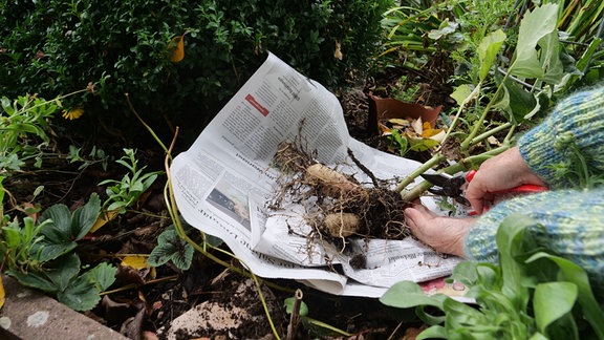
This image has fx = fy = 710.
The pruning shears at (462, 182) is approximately 0.055m in width.
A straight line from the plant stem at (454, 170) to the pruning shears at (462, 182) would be 0.024m long.
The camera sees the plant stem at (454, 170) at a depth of 1.092m.
